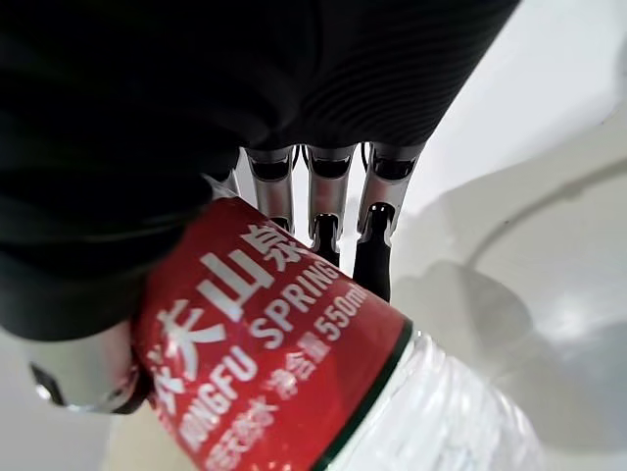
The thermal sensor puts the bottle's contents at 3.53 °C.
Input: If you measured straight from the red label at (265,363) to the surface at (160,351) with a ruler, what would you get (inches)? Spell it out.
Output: one inch
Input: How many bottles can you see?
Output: One
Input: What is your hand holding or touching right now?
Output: A plastic water bottle
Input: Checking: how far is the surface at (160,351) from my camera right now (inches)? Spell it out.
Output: three inches
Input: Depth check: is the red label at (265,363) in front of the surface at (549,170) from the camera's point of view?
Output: yes
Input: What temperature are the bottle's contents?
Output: 3.53 °C
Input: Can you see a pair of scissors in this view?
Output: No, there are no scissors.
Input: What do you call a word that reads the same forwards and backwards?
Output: A palindrome
